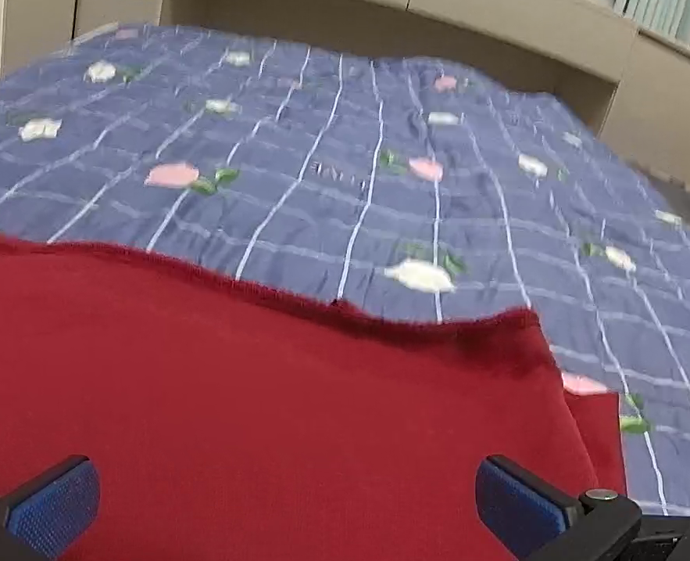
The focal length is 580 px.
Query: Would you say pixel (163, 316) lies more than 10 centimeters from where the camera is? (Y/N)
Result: Y.
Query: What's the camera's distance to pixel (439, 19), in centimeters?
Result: 152.0
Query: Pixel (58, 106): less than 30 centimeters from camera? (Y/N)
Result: N.
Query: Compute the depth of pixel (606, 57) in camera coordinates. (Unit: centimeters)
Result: 150.4
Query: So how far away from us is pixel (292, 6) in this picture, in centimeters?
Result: 161.7
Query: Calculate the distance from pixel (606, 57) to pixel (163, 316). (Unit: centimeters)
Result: 164.8
